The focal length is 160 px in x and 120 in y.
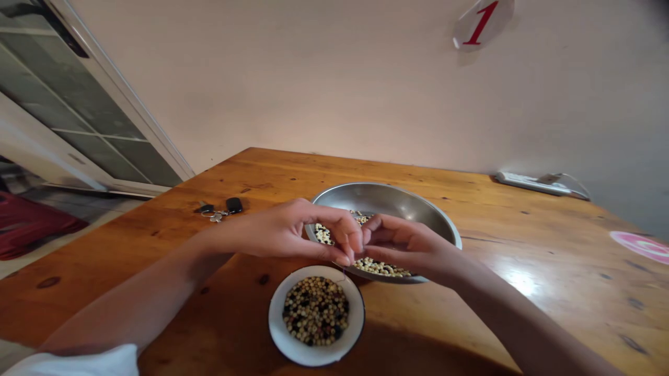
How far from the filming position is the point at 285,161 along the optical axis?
22.99 inches

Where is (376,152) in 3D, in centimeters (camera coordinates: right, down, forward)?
(18.5, -18.3, 62.2)

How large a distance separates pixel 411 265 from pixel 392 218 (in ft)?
0.175

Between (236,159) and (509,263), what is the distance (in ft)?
2.557

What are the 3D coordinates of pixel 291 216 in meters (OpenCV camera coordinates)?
(-0.028, 0.029, 0.129)

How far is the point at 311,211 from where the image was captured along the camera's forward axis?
13.4cm

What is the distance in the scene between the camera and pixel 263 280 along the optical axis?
0.829ft

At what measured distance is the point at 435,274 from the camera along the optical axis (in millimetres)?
134

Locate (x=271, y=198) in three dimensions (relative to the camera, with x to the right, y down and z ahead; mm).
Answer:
(-139, 34, 406)

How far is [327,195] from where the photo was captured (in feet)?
1.107

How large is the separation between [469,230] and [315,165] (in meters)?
0.481

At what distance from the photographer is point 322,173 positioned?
0.534 metres

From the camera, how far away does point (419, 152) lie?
61.0cm

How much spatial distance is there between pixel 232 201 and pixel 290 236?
0.322 m

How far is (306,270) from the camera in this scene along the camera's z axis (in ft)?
0.771

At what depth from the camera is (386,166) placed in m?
0.603
